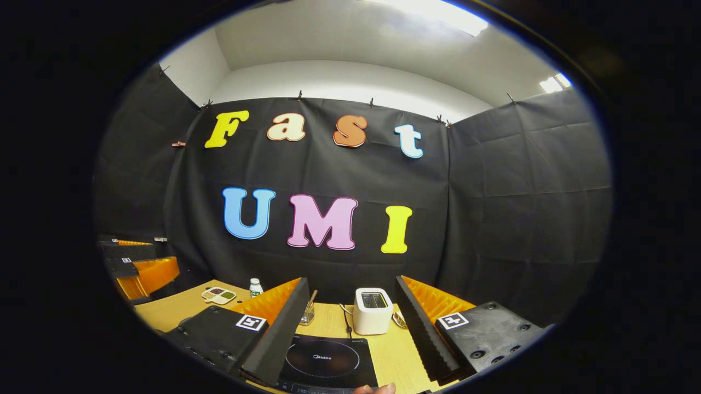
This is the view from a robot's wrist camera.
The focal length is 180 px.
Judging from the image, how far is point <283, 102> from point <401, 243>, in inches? Around 51.1 in
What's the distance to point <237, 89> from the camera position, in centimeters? Around 102.4 cm
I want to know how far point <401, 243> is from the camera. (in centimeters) Around 96.1 cm
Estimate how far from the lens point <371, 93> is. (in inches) Around 48.3 in
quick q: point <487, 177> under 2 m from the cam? Yes
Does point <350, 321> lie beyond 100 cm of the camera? No
